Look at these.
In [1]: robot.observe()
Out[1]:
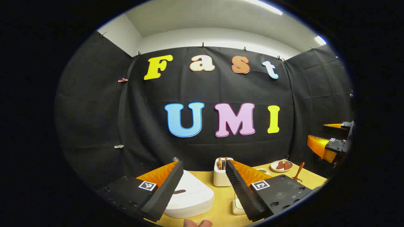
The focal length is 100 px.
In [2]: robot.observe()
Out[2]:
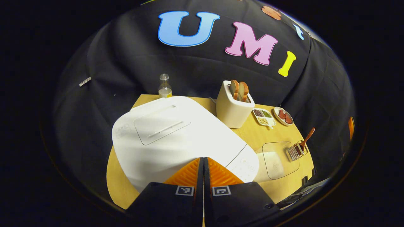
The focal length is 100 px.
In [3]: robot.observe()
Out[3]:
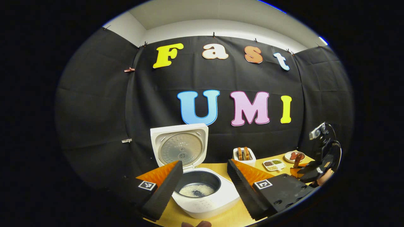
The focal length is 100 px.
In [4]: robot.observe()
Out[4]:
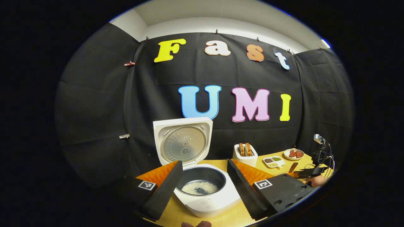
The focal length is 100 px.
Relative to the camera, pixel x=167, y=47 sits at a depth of 28 inches.
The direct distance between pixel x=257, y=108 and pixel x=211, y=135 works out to 22 inches.
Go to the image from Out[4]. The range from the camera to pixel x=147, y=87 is 29 inches.
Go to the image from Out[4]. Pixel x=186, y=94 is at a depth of 29 inches.
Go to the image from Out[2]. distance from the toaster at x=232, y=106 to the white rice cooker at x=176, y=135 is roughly 10 inches
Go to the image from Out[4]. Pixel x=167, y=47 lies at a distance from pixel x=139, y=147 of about 43 inches.
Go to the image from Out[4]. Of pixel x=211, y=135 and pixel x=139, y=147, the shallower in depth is pixel x=211, y=135.
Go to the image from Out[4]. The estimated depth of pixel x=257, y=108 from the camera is 30 inches.
